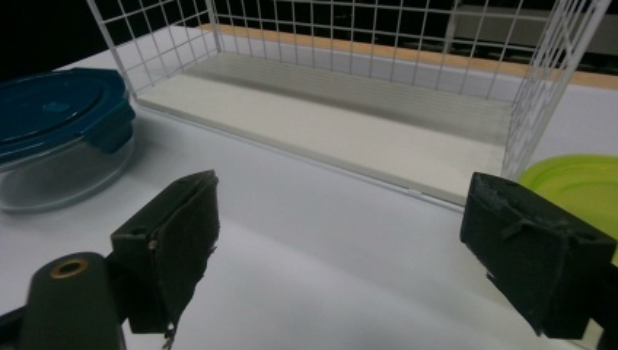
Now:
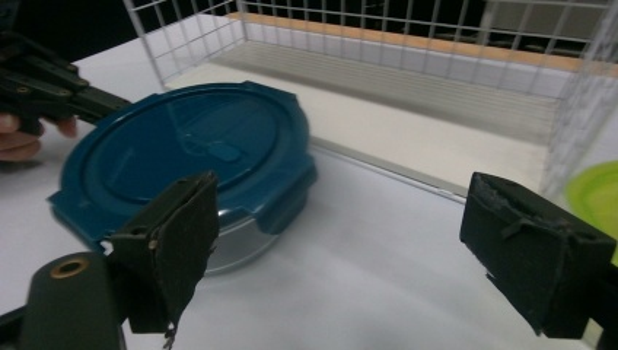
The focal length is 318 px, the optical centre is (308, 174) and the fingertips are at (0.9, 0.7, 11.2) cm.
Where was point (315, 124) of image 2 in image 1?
[289, 132]
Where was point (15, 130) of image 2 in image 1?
out of view
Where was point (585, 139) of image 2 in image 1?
[532, 138]
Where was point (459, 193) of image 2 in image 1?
[428, 193]
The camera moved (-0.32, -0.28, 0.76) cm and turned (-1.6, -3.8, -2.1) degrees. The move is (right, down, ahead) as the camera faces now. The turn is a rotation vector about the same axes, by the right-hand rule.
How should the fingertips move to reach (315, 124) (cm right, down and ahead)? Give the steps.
Match in image 1: (289, 132)
Lens distortion: small
Without the rotation = (289, 132) rotated by (1.6, 3.8, 2.1) degrees = (312, 123)
Shift in x = 312 - 315 = -3 px, too small to triangulate
Estimated depth ≈ 29.4 cm
Right of the camera = (x - centre x) * depth / focal length = (315 - 308) * 29.4 / 318 = 0.6 cm
Down from the camera = (y - centre y) * depth / focal length = (124 - 174) * 29.4 / 318 = -4.6 cm
From the fingertips = (right, down, depth) - fingertips = (0.6, -4.6, 29.4) - (0.9, 0.7, 11.2) = (-0.3, -5.3, 18.2) cm
Would the fingertips close on that exact spot? no
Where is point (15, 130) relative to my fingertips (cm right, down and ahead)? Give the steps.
Match in image 1: out of view, so can't triangulate
Estimated depth ≈ 24.0 cm
Right of the camera ≈ -22.4 cm
Down from the camera ≈ -3.4 cm
From the fingertips = (right, down, depth) - fingertips = (-22.4, -3.4, 24.0) - (0.9, 0.7, 11.2) = (-23.3, -4.1, 12.8) cm
Would the fingertips close on that exact spot? no
